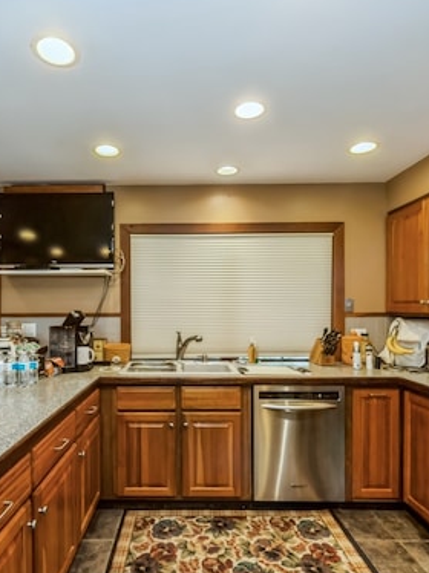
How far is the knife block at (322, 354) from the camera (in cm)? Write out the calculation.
Edge pixels: (310, 351), (340, 351)
Actual span ≈ 24.6 cm
Apparent span = 340 - 310 = 30 px
Focal length ≈ 380 px
Depth = focal length × actual span / apparent span = 380 × 24.6 / 30 = 311.6 cm
